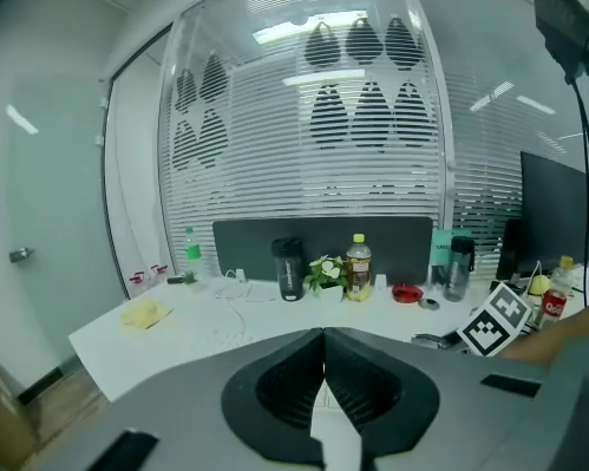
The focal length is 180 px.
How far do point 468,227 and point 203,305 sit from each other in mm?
957

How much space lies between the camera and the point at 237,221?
2.121ft

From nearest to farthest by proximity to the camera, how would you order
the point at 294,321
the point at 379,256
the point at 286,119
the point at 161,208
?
1. the point at 294,321
2. the point at 379,256
3. the point at 286,119
4. the point at 161,208

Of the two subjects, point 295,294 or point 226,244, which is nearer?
point 295,294

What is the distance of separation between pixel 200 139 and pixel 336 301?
2.836ft

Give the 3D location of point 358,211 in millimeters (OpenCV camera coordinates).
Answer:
(215, -82, 577)

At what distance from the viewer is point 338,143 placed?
0.564 meters

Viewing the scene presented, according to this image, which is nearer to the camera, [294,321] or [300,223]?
[294,321]

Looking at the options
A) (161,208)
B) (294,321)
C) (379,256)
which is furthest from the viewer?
(161,208)

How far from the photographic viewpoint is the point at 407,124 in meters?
0.476

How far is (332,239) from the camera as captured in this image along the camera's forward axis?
556mm

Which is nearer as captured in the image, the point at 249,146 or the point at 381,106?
the point at 381,106

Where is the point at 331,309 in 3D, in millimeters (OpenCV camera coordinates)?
(101, 214, 476)

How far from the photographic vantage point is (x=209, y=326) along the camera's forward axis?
1.465ft

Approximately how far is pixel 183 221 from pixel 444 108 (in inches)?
45.04

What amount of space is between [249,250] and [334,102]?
0.619m

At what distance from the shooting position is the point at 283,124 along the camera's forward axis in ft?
1.989

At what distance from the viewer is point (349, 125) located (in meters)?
0.541

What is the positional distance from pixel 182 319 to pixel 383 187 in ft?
2.514

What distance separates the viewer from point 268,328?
427 mm

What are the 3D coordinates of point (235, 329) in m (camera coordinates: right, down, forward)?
(-0.160, 0.246, 0.431)

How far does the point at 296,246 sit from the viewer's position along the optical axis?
0.520 m

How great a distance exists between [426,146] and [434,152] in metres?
0.035
